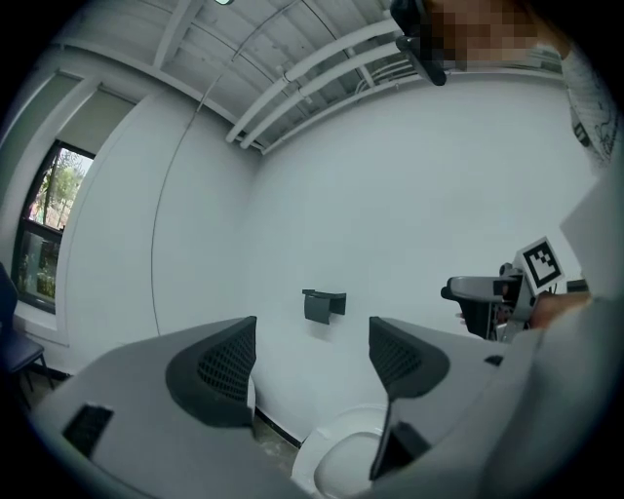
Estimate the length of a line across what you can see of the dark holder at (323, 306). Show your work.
Actual size ≈ 17.9 cm
Opposite edges: (304, 305), (344, 310)
Apparent size = √((344 - 304)² + (310 - 305)²) = 40 px
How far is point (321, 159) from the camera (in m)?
0.991
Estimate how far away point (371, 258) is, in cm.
61.0
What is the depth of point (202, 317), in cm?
103.4
